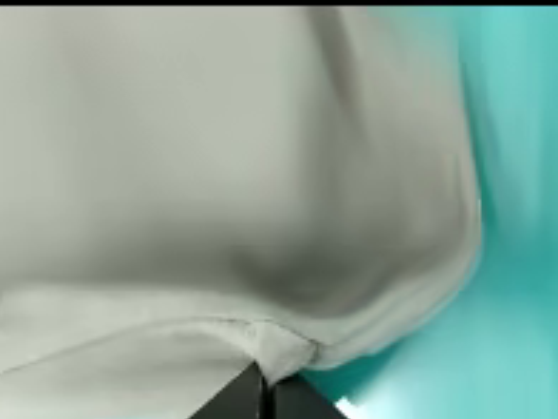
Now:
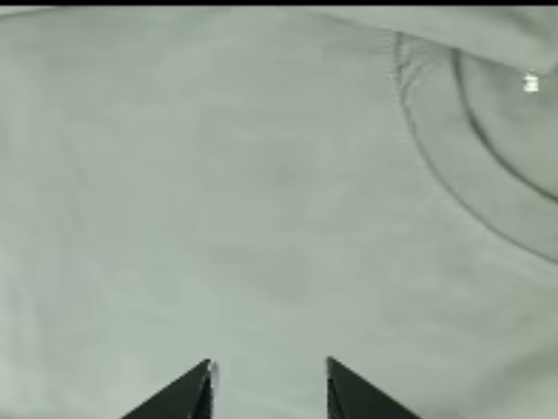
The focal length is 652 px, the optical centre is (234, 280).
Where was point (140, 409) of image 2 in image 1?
on the gripper
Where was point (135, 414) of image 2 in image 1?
on the gripper
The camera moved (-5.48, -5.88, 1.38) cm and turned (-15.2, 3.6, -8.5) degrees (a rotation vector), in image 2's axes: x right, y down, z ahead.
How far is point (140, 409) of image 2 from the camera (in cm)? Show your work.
In image 1: it moves with the camera, so can't triangulate
Depth: about 13.5 cm
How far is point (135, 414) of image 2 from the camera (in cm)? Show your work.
In image 1: it moves with the camera, so can't triangulate
Depth: about 13.2 cm
